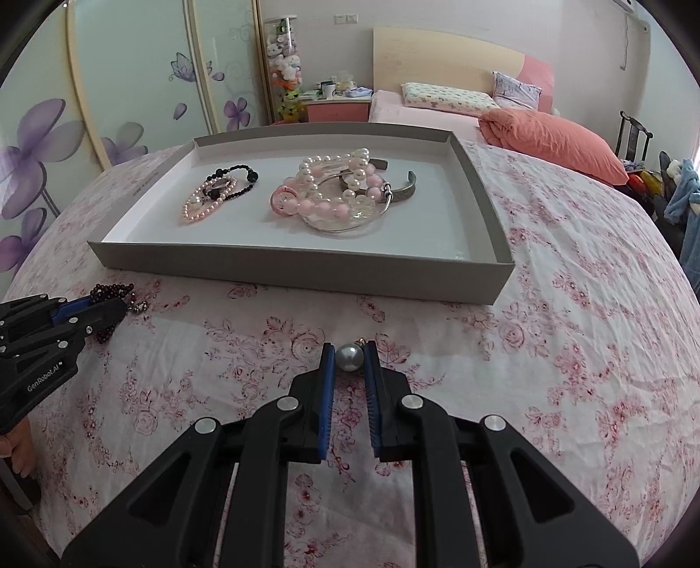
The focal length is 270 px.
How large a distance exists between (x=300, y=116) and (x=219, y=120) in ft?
2.230

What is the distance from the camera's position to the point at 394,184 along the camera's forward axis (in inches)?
8.85

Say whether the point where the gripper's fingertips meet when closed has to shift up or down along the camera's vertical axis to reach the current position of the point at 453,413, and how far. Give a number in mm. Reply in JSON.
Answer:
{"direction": "down", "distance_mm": 23}

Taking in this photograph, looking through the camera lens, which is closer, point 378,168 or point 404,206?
point 404,206

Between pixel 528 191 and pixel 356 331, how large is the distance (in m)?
0.241

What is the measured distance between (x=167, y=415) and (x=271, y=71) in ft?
7.304

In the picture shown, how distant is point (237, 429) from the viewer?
2.79 inches

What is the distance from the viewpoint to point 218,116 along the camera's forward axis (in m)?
1.264

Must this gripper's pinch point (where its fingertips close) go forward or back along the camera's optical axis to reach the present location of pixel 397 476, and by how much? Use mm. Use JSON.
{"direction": "back", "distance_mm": 38}

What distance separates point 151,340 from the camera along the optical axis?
5.25 inches

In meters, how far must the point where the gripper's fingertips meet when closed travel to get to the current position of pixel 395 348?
0.022

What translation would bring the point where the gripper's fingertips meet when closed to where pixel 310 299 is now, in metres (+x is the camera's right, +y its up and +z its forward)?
(-0.023, 0.028, 0.022)

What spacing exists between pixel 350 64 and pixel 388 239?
215.2 cm

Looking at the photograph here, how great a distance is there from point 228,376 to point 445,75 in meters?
2.215

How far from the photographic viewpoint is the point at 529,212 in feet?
0.674

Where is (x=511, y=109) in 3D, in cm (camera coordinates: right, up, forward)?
(74.2, 79.6, 87.6)

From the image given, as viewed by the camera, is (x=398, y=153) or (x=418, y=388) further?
(x=398, y=153)

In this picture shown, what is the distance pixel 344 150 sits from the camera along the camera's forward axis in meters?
0.268

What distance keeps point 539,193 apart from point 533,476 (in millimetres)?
287

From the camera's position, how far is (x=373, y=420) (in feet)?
0.248

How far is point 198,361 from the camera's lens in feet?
0.415

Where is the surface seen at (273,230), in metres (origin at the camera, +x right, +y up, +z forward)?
(-0.055, 0.038, 0.189)

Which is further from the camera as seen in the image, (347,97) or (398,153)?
(347,97)

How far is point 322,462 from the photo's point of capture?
0.096 metres

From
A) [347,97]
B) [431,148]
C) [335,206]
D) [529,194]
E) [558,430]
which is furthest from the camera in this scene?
[347,97]

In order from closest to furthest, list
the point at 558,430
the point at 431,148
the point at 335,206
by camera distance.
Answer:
the point at 558,430
the point at 335,206
the point at 431,148

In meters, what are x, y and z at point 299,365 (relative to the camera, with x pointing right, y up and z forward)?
(-0.025, -0.040, 0.126)
